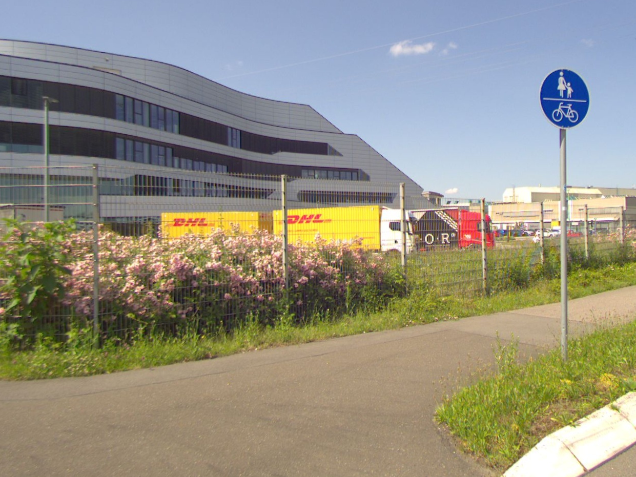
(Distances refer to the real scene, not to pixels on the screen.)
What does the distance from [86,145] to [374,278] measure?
2022 inches

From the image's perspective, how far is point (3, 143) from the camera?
162 ft

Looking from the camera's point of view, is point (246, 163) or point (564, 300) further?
point (246, 163)

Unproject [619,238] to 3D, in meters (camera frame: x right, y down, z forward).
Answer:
(9.39, 0.02, 15.01)

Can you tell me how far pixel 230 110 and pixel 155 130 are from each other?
18905mm

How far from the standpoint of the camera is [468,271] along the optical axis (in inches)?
425

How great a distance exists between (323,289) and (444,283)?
326 cm

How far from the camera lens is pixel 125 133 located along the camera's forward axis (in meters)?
56.2

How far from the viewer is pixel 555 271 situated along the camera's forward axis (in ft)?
40.5

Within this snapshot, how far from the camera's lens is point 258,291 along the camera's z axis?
7382 millimetres

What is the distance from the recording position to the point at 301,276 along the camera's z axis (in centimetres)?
757

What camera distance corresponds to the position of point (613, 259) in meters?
14.4

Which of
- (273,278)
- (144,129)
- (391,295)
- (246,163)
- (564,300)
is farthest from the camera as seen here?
(246,163)

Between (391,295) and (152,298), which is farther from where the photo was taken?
(391,295)

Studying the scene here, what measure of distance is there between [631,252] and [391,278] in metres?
10.7

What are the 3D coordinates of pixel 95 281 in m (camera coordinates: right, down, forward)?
(-2.61, 0.47, 6.36)

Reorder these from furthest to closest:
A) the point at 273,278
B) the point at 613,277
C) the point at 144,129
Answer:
the point at 144,129, the point at 613,277, the point at 273,278

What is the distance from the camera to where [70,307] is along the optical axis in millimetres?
6013

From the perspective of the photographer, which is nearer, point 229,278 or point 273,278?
point 229,278

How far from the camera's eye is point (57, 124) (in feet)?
168

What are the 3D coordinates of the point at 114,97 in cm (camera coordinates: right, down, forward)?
(-2103, -1425, 5486)

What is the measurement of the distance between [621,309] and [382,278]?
4.14m

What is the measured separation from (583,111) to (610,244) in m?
11.8
